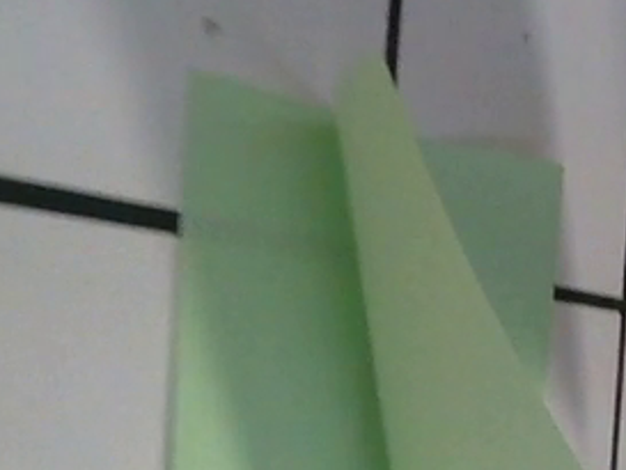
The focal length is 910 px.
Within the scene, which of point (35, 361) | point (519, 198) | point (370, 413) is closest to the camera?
point (35, 361)

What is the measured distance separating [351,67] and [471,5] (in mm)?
41

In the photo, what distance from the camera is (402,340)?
6.26 inches

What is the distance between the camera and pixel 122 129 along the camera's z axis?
0.449ft

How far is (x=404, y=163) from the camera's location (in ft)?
0.538

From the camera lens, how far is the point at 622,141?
0.240 m

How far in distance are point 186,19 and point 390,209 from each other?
0.046m

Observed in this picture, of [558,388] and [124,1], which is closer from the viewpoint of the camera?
[124,1]

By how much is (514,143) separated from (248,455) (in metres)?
0.098

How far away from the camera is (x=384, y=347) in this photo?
16.1 cm

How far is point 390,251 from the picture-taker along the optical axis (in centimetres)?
16.1

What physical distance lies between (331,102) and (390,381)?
0.167ft

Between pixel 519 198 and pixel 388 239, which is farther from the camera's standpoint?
pixel 519 198

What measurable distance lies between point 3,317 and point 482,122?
4.44 inches

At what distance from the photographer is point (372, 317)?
0.534 feet

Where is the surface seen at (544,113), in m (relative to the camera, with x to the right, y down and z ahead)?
(0.055, -0.028, 0.214)

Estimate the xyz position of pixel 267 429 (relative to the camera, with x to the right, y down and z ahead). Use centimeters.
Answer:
(-0.8, 3.3, 15.3)

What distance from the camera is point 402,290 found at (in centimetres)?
15.9

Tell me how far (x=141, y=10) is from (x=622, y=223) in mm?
149

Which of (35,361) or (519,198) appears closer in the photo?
(35,361)

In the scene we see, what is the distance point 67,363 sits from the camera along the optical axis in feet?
0.423

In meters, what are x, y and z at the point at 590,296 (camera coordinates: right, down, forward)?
(0.071, 0.016, 0.227)

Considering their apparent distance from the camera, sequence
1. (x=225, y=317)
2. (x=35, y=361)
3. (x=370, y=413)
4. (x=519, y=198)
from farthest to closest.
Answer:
(x=519, y=198) > (x=370, y=413) > (x=225, y=317) > (x=35, y=361)
